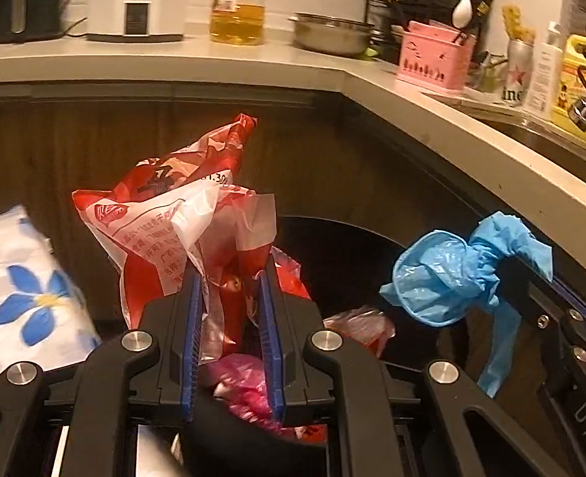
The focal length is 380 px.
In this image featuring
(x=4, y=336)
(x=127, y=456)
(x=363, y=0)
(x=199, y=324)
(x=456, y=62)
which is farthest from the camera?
(x=363, y=0)

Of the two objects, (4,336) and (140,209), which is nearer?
(140,209)

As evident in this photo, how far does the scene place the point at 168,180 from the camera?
132mm

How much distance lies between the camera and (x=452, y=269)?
0.148m

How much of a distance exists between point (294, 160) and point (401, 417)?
2.562ft

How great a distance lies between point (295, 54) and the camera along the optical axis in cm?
85.1

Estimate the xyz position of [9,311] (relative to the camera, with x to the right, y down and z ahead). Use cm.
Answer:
(-24.3, 7.6, 26.6)

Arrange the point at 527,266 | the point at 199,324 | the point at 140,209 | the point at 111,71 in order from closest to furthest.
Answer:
the point at 199,324 → the point at 140,209 → the point at 527,266 → the point at 111,71

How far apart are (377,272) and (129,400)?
0.310m

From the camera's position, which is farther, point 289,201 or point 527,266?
point 289,201

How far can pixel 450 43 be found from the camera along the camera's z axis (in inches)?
25.62

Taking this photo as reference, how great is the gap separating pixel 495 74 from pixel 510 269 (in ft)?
3.410

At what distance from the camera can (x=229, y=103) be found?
71.2cm

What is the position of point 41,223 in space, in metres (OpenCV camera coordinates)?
(-0.557, -0.015, 0.722)

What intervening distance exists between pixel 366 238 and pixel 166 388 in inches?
11.69

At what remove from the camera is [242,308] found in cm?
12.3

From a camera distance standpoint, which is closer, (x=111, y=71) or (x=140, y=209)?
(x=140, y=209)

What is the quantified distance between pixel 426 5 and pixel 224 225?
1.121 m

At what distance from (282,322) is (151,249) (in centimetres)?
5.3

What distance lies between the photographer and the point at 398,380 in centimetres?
7.8

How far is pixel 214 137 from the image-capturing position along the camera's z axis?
146 millimetres

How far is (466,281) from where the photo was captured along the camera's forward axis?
0.479 feet

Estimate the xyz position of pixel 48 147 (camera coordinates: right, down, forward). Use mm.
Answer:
(-488, -170, 638)
